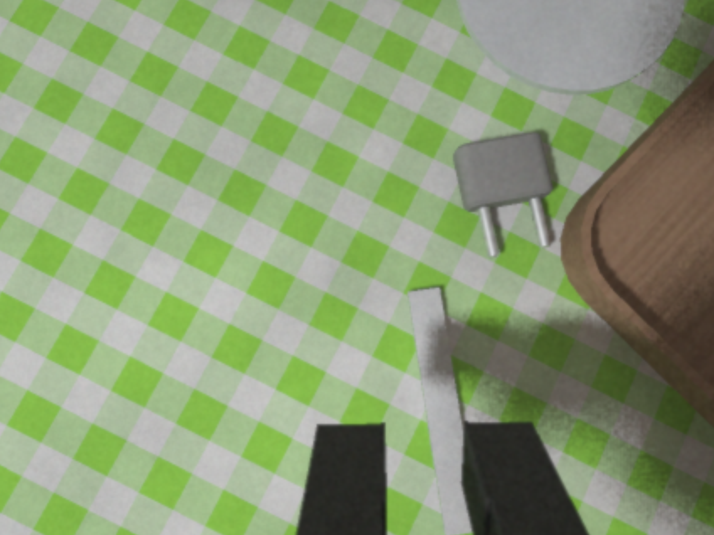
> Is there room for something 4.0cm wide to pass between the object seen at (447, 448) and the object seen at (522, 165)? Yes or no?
no
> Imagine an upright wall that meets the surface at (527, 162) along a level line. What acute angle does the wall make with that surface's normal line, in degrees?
around 0 deg
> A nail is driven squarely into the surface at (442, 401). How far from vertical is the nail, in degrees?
around 0 deg
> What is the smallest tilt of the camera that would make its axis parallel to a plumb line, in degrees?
around 7 deg
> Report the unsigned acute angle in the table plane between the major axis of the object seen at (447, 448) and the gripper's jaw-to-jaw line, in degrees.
around 82 deg
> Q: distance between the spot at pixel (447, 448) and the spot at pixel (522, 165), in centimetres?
around 10.1cm
